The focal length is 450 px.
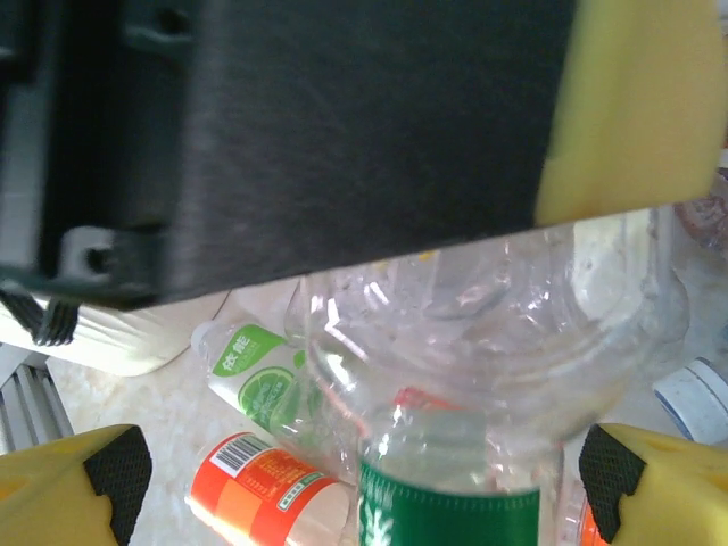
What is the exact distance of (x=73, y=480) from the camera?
71 millimetres

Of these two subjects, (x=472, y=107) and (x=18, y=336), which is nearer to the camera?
(x=472, y=107)

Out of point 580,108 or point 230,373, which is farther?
point 230,373

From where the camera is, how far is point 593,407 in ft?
0.762

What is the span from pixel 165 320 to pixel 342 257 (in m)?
0.403

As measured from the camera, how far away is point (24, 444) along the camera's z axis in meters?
0.498

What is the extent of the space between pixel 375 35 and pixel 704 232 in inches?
10.18

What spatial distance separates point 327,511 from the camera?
23.5 cm

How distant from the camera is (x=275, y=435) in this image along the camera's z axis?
0.888 feet

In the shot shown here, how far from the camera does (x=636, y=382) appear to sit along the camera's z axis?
22.9cm

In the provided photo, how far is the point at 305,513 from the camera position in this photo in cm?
22.9

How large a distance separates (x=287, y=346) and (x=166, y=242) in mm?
260

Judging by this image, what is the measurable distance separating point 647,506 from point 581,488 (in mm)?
168

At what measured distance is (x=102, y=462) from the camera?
7.9 cm

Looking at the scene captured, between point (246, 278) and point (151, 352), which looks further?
point (151, 352)

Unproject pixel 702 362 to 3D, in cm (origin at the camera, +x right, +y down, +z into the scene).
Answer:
(14.2, 3.6, 18.6)

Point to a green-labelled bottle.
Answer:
[455,518]

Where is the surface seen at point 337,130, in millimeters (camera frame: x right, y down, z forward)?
(-2, -13, 39)
